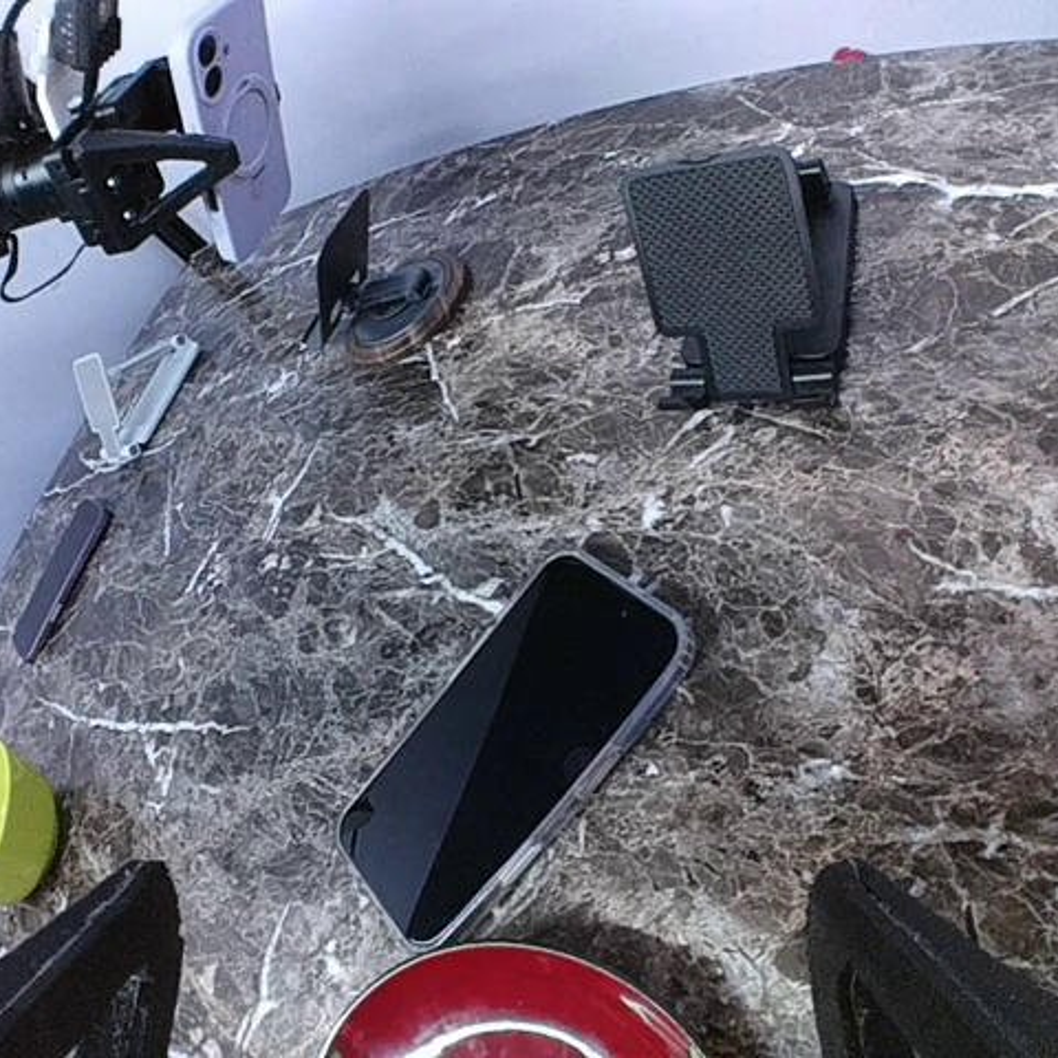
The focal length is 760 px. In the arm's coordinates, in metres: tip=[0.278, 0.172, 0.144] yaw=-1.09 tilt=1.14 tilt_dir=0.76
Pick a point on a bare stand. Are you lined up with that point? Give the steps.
Bare stand: at (384, 283)
Spot straight below the gripper: (739, 945)
Gap right in the image ≈ -0.156 m
Gap up in the image ≈ 0.395 m
Image right, in the arm's axes = (cos(yaw), sin(yaw)) = (cos(-1.09), sin(-1.09)) = (0.462, -0.887)
Image up, in the arm's axes = (-sin(yaw), cos(yaw)) = (0.887, 0.462)
Move = gap right × image right + gap up × image up = -0.156 × (0.462, -0.887) + 0.395 × (0.887, 0.462) = (0.278, 0.321) m
New position = tip + move = (0.278, 0.172) + (0.278, 0.321) = (0.556, 0.493) m
Distance to move = √(0.278² + 0.321²) = 0.425 m
Lined up (within 0.02 m)? 0.425 ≥ 0.02, so no
